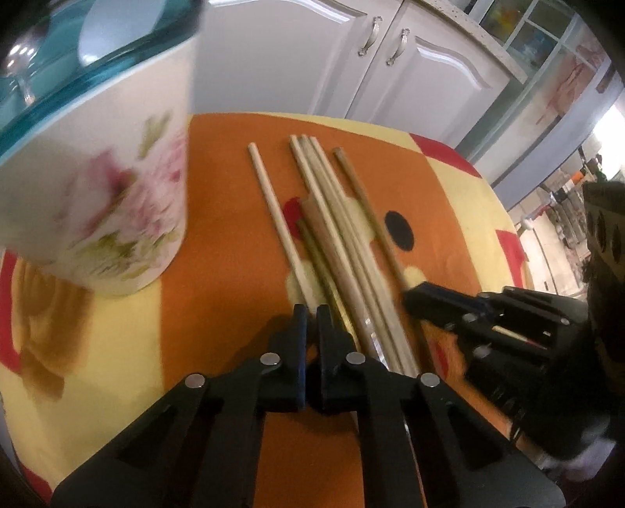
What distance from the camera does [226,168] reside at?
163 mm

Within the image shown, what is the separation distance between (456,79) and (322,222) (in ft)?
2.086

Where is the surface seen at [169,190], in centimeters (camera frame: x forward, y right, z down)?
(8.2, -5.6, -2.6)

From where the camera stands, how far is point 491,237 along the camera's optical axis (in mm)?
227

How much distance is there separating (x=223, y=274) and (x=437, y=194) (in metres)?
0.221

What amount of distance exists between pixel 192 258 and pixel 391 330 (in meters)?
0.127

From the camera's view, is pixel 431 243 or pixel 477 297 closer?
pixel 477 297

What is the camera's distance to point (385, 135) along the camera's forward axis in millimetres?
247

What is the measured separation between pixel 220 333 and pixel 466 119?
836mm

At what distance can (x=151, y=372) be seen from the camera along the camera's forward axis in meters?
0.094

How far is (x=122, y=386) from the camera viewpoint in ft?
0.276

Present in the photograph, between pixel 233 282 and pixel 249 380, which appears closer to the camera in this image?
pixel 249 380

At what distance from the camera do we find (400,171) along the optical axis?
0.221m

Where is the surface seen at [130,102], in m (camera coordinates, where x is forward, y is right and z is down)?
(0.036, -0.042, -0.036)

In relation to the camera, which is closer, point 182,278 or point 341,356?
point 341,356

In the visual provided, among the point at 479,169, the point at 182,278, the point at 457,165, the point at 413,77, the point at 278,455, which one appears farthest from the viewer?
the point at 479,169

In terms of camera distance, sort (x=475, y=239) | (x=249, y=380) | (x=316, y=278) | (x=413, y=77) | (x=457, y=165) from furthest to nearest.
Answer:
(x=413, y=77)
(x=457, y=165)
(x=475, y=239)
(x=316, y=278)
(x=249, y=380)

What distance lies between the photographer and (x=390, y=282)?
158 mm

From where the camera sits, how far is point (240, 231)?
0.145m

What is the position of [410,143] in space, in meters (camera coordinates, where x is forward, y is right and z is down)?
(0.257, 0.127, -0.139)

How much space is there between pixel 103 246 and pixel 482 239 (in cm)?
30.9

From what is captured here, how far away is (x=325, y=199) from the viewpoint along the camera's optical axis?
0.549 ft

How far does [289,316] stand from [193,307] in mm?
53
